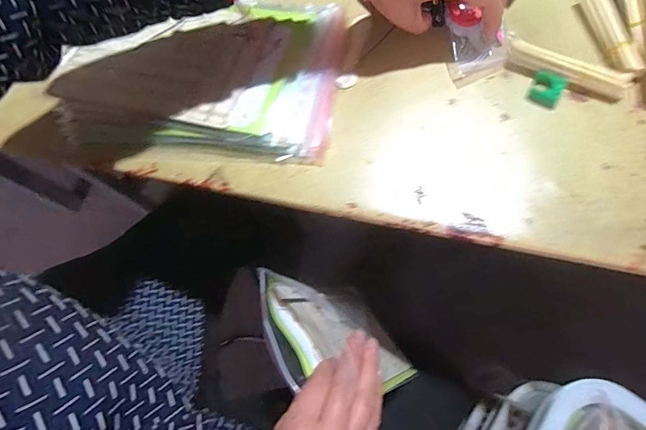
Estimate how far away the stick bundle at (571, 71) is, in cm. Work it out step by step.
Edges: (506, 49), (629, 89)
Real span ≈ 11.7 cm
Apparent span = sqrt((629 - 506)^2 + (89 - 49)^2) = 129 px
Focal length ≈ 390 px
Depth = focal length * real span / apparent span = 390 * 11.7 / 129 = 35.4 cm
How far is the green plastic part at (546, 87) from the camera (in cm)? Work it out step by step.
Edges: (554, 72), (541, 106)
Real span ≈ 3.3 cm
Apparent span = sqrt((554 - 541)^2 + (106 - 72)^2) = 36 px
Depth = focal length * real span / apparent span = 390 * 3.3 / 36 = 35.8 cm
